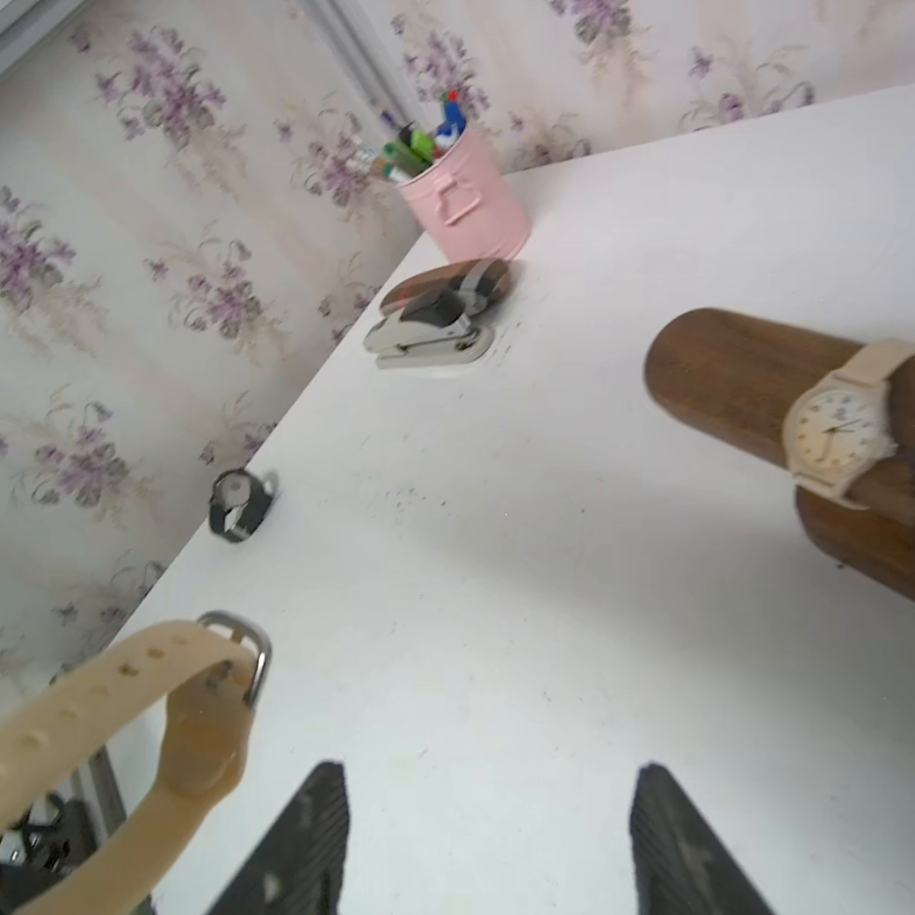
Is the cream-strapped watch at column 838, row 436 closer to the image's left edge than to its right edge? Answer in JSON.
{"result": "no"}
From the point of view of a person staring straight into this camera, is the cream-strapped watch toward their left or right? Answer in JSON.
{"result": "left"}
